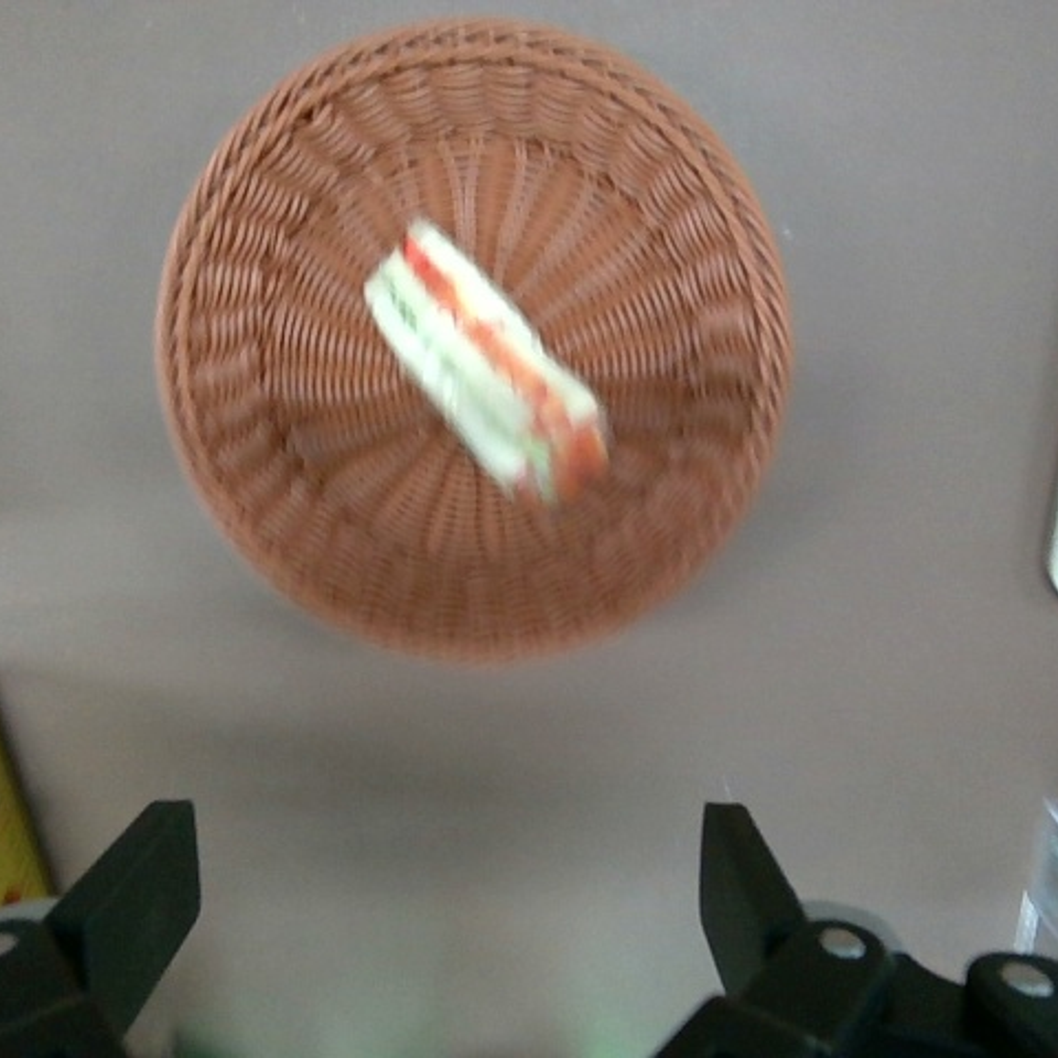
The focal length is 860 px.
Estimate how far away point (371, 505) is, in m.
0.456
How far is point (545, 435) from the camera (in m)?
0.328
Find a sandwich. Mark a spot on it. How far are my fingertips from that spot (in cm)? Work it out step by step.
Where the fingertips would meet: at (456, 814), depth ≈ 16.3 cm
Sandwich: at (481, 360), depth ≈ 35.3 cm
Ahead = object depth − fingertip depth = 35.3 − 16.3 = 19.0 cm
Right of the fingertips ≈ -0.4 cm
Down from the fingertips ≈ -12.7 cm
Total distance = √(ahead² + right² + down²) = √(19.0² + (-0.4)² + (-12.7)²) = 22.9 cm
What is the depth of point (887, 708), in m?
0.512
